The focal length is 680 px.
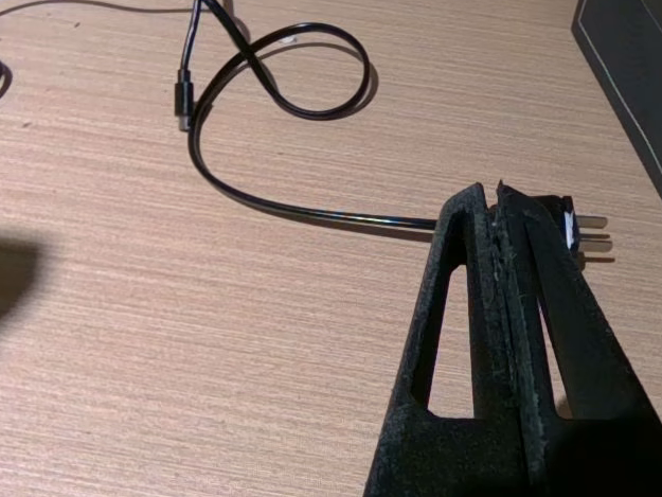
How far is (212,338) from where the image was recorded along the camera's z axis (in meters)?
0.27

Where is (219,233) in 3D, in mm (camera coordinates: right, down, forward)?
(-45, -6, 298)

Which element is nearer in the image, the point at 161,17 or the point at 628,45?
the point at 628,45

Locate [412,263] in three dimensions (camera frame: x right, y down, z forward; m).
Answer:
(0.035, 0.006, 0.284)

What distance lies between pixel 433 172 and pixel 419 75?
7.0cm

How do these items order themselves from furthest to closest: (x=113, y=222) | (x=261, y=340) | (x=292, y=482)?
(x=113, y=222) > (x=261, y=340) > (x=292, y=482)

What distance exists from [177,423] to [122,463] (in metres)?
0.02

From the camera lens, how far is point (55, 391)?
255 mm

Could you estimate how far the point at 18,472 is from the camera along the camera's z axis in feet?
0.78

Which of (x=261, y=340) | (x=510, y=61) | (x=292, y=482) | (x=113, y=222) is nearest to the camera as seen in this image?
(x=292, y=482)

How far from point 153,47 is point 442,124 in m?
0.16

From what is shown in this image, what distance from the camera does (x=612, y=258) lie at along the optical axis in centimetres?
28.2

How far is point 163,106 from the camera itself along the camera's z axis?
349mm

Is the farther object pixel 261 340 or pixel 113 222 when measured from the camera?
pixel 113 222

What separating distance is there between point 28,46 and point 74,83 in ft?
0.14

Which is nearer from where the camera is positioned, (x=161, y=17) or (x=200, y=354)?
(x=200, y=354)

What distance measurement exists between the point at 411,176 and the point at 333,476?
0.14 meters

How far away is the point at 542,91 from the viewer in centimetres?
34.7

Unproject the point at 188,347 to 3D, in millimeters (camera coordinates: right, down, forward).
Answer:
(-51, 36, 264)

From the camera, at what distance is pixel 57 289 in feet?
0.93

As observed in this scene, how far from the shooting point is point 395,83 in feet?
1.17

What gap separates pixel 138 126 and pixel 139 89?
2.8 cm

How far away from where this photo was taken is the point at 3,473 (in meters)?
0.24
